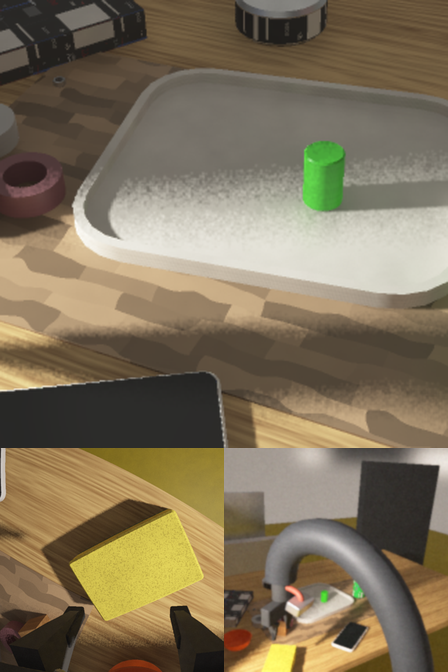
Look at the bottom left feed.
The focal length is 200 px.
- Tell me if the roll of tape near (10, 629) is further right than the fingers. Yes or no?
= no
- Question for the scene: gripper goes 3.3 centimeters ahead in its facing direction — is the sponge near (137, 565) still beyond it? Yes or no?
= yes
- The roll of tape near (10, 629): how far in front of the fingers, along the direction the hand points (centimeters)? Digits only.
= 9.0
